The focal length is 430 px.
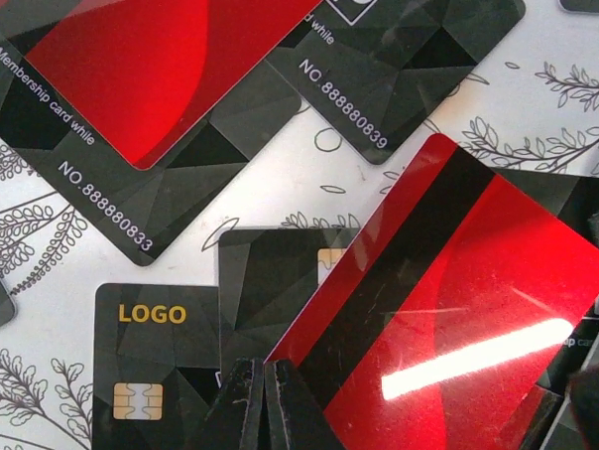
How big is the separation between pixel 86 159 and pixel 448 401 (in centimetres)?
9.9

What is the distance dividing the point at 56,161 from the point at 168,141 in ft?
0.08

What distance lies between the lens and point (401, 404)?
100 mm

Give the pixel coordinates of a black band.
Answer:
[402,271]

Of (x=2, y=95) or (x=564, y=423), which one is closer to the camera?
(x=2, y=95)

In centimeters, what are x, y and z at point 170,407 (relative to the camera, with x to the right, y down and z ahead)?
(-3.0, 4.2, 9.6)

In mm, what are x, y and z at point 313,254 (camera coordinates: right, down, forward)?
(3, 7, 100)

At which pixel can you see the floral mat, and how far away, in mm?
(452,109), 105 mm

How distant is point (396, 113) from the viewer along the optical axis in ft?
0.34

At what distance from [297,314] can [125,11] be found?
0.08 m

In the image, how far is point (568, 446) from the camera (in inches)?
4.29

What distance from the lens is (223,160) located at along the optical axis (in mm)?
97

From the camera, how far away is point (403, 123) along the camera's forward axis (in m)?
0.10

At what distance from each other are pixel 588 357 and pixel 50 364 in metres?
0.13

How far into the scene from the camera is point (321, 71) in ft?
0.33

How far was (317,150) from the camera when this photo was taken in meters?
0.10

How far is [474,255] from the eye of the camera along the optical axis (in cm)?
10.1
